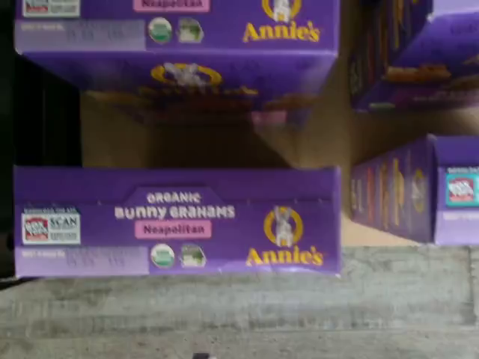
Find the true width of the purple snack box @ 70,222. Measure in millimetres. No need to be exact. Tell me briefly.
I'd say 43 mm.
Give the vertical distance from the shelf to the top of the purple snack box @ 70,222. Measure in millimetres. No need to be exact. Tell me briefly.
It reaches 277 mm.
